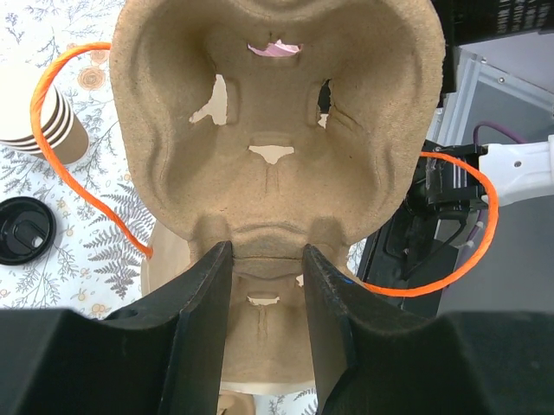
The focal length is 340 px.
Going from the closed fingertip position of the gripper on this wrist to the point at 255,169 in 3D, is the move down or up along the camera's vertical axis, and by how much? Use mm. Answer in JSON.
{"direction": "up", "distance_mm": 37}

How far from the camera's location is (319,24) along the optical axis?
0.349 ft

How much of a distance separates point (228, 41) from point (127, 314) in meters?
0.104

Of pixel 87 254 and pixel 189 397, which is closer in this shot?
pixel 189 397

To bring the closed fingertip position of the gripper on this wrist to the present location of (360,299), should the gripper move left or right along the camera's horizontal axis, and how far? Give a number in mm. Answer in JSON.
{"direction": "right", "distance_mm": 24}

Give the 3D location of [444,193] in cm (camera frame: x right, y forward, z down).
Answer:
(21.0, 40.6, -2.1)

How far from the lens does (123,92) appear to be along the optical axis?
106mm

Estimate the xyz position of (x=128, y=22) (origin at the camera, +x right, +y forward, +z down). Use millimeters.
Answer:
(-40, 95, -53)

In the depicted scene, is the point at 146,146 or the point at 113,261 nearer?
the point at 146,146

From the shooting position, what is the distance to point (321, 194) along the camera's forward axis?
151 millimetres

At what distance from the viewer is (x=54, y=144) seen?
388 mm

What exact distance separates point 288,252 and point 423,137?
0.069m

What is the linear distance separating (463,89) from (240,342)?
1.958 feet

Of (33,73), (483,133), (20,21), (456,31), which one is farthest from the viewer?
(483,133)

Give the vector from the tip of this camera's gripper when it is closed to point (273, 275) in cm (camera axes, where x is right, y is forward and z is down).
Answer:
(0.3, 0.5, 1.1)

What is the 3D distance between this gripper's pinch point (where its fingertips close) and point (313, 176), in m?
0.040

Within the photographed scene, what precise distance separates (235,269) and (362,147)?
2.96 inches

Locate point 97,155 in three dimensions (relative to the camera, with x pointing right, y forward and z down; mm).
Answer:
(-247, 481, -79)

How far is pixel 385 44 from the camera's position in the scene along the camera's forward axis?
0.352 feet

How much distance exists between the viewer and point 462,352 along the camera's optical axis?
3.2 cm

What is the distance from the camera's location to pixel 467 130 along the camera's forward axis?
568mm

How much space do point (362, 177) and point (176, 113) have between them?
0.248ft

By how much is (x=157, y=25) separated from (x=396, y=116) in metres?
0.079

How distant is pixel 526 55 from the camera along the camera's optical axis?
1.981ft

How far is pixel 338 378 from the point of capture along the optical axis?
0.071 m

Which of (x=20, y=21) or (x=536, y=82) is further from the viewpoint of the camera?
(x=536, y=82)

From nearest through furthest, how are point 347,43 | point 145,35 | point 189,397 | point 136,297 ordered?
point 189,397 → point 145,35 → point 347,43 → point 136,297
